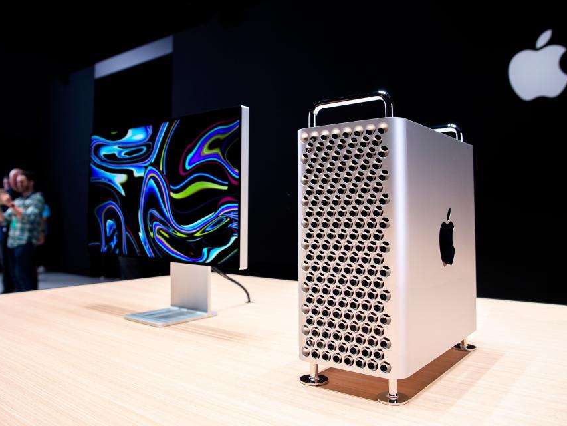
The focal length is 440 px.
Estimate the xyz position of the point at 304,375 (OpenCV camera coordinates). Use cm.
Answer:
(3, 25, 68)

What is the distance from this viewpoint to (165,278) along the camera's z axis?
5.87 feet

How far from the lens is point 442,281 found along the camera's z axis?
67 cm

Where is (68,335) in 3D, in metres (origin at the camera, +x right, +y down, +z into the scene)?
(-0.46, 0.26, 0.95)

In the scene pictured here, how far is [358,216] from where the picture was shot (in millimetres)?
586

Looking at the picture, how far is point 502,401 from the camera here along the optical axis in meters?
0.59

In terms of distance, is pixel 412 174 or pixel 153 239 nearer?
pixel 412 174

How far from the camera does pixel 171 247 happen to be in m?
1.11

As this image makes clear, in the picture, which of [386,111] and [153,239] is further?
[153,239]

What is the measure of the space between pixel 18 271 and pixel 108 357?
355 cm

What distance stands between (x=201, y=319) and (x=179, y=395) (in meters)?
0.48

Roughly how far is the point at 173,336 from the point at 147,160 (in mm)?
486

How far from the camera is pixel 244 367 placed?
0.74 m

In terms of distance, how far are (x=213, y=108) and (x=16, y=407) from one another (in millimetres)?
3291

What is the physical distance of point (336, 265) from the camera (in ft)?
2.00

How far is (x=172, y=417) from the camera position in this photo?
21.9 inches

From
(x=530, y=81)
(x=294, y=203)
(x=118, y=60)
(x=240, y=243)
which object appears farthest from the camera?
(x=118, y=60)

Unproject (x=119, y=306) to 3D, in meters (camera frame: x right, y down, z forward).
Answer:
(-0.46, 0.27, 1.25)

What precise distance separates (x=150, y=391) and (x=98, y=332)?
0.40 meters

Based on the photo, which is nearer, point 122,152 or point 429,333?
point 429,333

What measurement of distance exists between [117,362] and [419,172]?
1.97 feet

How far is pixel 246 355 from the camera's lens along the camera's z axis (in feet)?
2.63

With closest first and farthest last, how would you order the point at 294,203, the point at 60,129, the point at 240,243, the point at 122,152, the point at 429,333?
the point at 429,333
the point at 240,243
the point at 122,152
the point at 294,203
the point at 60,129
